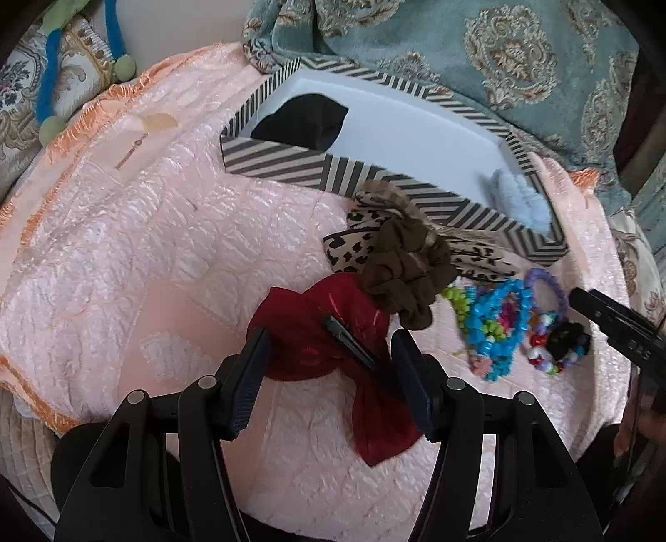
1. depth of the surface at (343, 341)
113 mm
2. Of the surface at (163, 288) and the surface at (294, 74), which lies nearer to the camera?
the surface at (163, 288)
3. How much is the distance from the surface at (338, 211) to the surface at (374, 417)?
133 mm
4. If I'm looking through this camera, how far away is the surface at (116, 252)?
117 mm
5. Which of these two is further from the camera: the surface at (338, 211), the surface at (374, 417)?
the surface at (338, 211)
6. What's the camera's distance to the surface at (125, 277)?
118 mm
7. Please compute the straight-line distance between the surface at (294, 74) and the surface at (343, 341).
322 mm
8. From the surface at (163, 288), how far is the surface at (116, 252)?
41 mm
